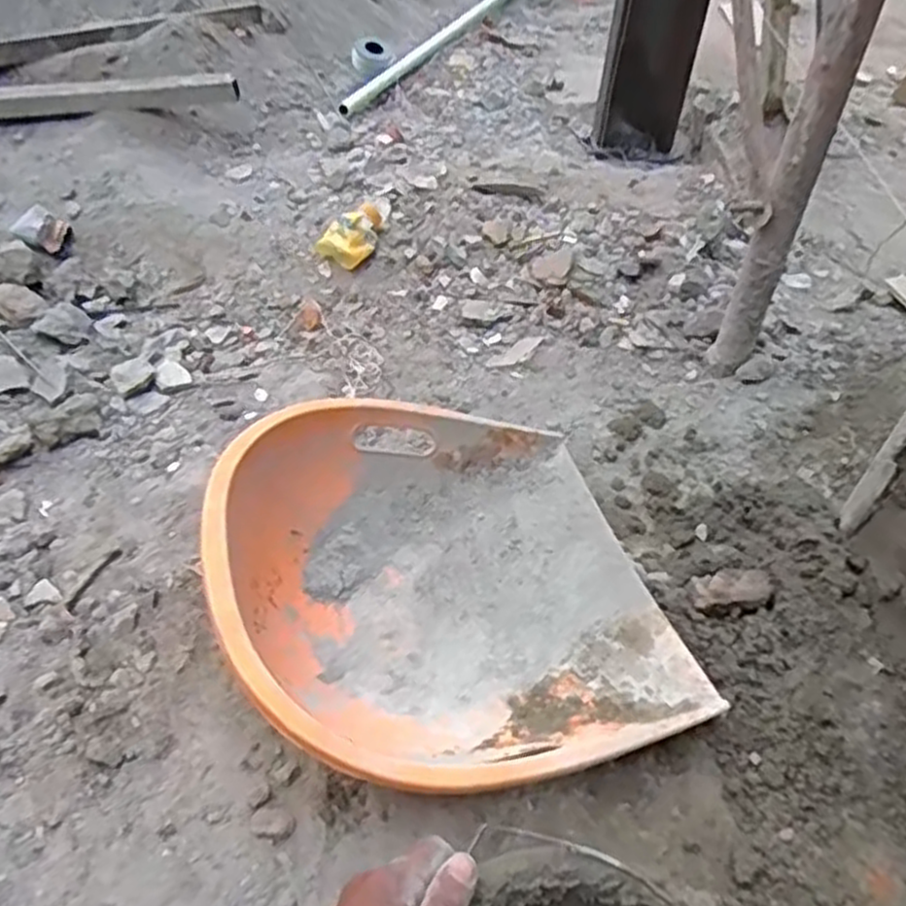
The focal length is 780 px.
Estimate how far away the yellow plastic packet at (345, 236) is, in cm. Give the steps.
Opposite edges: (376, 202), (333, 260)
Physical size: about 10.9 cm
Size in the image = sqrt((376 - 333)^2 + (260 - 202)^2) = 72 px
Depth = focal length * physical size / size in the image = 780 * 10.9 / 72 = 118.1 cm
